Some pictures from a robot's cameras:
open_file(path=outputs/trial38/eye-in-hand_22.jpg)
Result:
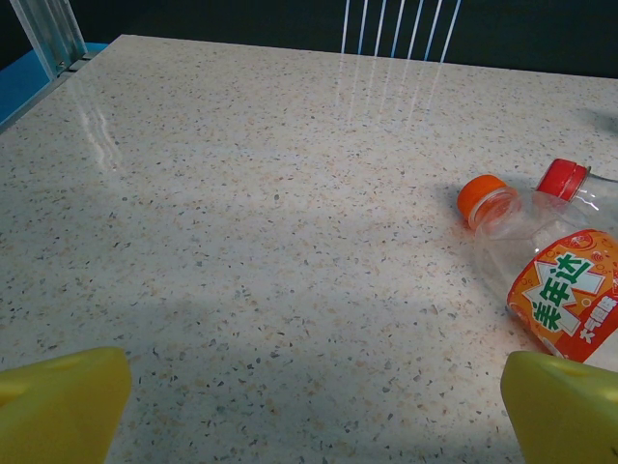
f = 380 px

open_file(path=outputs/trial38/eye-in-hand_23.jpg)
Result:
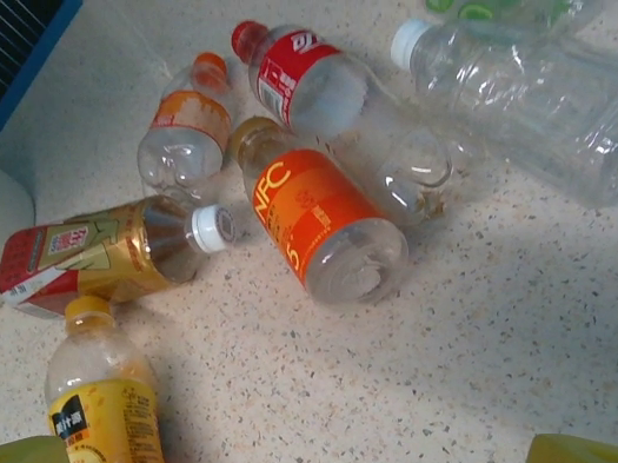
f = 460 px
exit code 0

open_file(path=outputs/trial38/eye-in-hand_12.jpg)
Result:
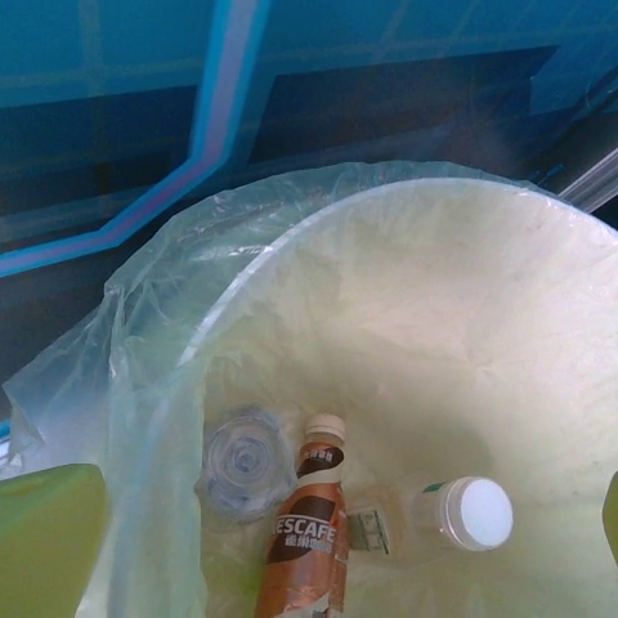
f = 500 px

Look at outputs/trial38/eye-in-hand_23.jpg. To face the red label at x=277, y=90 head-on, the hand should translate 0 inches to the left and 2 inches up.
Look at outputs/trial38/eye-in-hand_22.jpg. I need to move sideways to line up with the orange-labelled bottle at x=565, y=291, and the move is 4 inches to the right.
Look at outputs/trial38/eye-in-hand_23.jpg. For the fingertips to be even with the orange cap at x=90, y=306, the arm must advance 8 inches.
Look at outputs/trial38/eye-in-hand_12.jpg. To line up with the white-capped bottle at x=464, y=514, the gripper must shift right.
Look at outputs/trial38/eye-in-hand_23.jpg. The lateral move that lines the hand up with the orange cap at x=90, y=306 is 6 inches to the left.
